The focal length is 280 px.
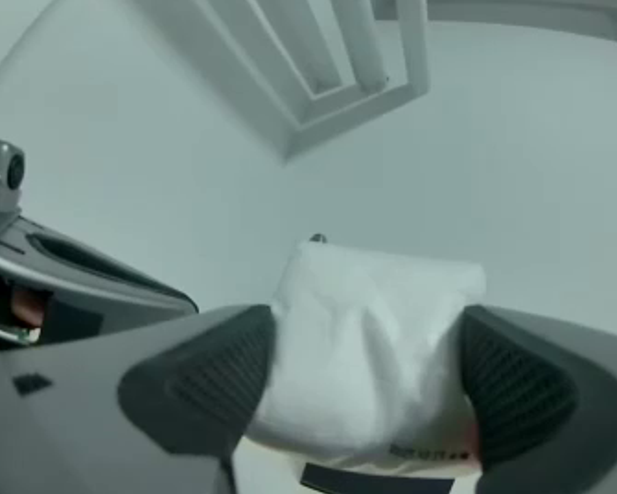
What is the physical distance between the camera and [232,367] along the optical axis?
8.5 centimetres

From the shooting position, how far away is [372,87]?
3.353 ft

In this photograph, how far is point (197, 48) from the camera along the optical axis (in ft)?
2.15

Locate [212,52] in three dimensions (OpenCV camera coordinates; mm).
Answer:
(-314, -558, 698)

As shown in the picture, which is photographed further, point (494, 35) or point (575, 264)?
point (494, 35)

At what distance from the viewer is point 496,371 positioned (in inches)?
2.81

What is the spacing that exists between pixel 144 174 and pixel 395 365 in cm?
77.0

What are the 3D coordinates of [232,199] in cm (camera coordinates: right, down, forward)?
(-26.5, -15.5, 96.4)

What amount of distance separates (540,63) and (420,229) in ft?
2.99

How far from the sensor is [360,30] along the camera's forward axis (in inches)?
29.46

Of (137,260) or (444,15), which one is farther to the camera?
(444,15)

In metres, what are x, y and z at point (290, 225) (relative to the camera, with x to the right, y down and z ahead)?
(-0.070, -0.077, 1.056)

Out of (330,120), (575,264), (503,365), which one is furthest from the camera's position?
(330,120)

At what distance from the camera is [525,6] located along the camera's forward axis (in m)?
0.91

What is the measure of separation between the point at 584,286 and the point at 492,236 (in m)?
0.33

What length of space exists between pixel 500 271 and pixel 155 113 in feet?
3.48

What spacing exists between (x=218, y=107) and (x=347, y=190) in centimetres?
52.5

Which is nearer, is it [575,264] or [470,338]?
[470,338]

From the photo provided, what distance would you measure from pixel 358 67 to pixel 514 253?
0.90m

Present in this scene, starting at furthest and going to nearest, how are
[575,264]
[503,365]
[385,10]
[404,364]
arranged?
[385,10] → [575,264] → [404,364] → [503,365]

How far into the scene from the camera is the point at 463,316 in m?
0.09

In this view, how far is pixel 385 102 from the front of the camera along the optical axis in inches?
39.54

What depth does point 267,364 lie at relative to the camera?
10.7 cm
